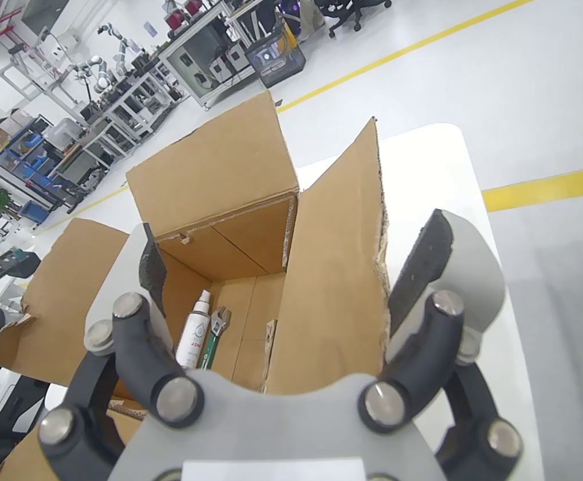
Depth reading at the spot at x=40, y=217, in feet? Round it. 15 feet
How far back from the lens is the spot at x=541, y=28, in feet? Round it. 4 feet
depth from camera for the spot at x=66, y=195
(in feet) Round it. 14 feet
